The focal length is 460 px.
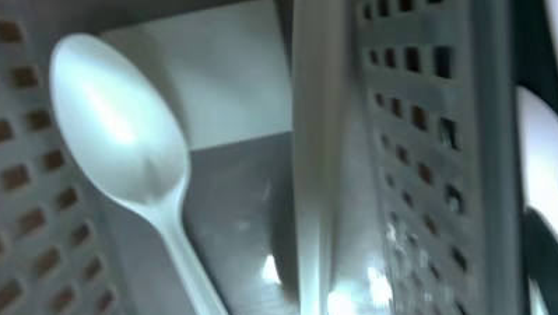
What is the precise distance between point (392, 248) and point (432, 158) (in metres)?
0.07

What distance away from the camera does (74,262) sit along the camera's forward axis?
152 millimetres

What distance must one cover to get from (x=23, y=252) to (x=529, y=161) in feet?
0.54

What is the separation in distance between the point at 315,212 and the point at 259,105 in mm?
45

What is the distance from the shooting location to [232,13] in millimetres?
157

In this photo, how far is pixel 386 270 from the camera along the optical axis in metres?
0.18

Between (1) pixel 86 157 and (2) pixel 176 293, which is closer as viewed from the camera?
(1) pixel 86 157

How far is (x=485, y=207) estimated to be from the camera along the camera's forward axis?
7.9cm

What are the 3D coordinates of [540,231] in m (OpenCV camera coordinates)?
(0.099, 0.028, 0.163)

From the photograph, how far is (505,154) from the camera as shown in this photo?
0.251ft

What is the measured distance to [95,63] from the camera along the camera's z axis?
0.509ft

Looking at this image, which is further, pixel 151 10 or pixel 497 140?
pixel 151 10

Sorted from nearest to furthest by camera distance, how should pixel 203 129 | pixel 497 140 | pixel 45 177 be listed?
pixel 497 140, pixel 45 177, pixel 203 129

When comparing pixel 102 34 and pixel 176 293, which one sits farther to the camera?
pixel 176 293

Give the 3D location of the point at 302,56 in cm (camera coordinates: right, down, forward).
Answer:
(0.9, -3.4, 16.0)

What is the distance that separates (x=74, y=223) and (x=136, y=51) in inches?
2.43

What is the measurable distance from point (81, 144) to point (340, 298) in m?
0.11

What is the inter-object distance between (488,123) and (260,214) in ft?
0.36

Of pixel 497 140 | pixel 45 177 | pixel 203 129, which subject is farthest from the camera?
pixel 203 129

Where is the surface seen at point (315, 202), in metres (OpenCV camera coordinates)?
(0.014, 0.017, 0.171)

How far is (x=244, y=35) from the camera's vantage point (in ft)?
0.52

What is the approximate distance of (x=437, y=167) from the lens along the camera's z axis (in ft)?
0.32

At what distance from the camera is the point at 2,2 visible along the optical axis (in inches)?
5.69
